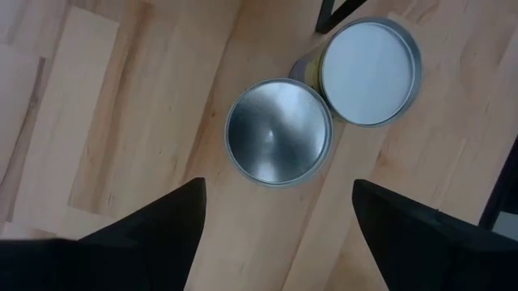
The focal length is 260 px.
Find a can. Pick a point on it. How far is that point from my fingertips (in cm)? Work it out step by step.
Where the fingertips would meet: at (285, 193), depth ≈ 11.0 cm
Can: at (362, 69), depth ≈ 16.5 cm
Ahead = object depth − fingertip depth = 16.5 − 11.0 = 5.5 cm
Right of the fingertips ≈ 5.4 cm
Down from the fingertips ≈ -6.9 cm
Total distance = √(ahead² + right² + down²) = √(5.5² + 5.4² + (-6.9)²) = 10.3 cm
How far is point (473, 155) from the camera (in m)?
0.291
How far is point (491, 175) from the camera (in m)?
0.297
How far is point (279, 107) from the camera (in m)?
0.163
